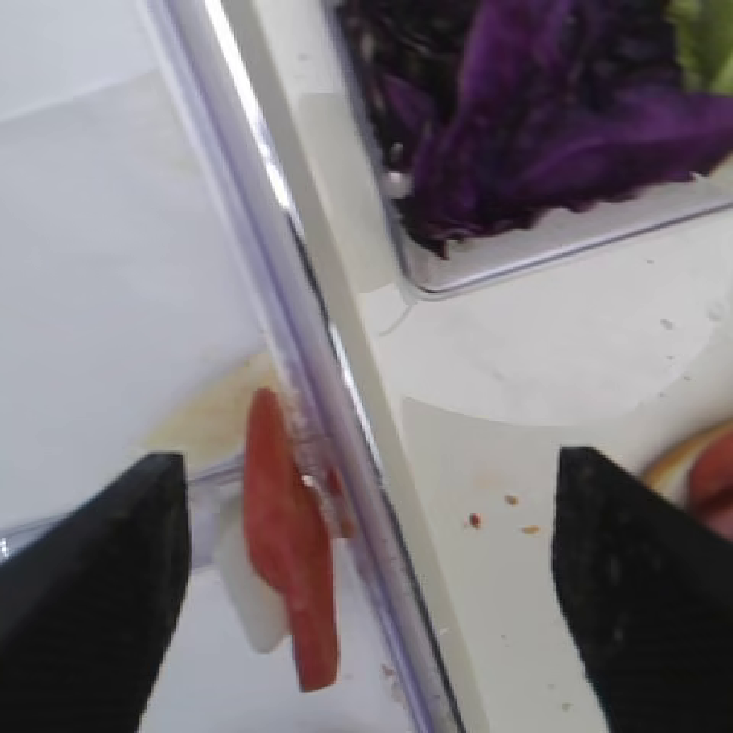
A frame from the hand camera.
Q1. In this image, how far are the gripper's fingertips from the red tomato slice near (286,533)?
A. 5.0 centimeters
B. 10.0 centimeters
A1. B.

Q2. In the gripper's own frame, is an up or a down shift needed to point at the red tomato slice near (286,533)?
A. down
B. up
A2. A.

